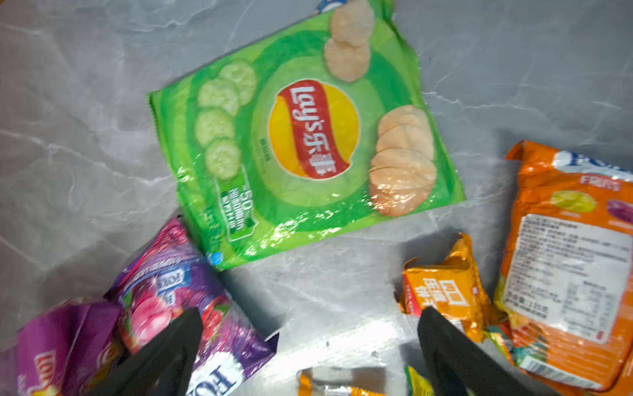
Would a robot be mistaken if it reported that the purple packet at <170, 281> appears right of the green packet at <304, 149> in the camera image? yes
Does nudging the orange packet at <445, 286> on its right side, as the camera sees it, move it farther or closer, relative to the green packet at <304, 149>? closer
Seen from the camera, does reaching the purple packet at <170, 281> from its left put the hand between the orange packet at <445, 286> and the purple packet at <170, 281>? no
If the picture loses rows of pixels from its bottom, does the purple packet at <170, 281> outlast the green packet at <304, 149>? no
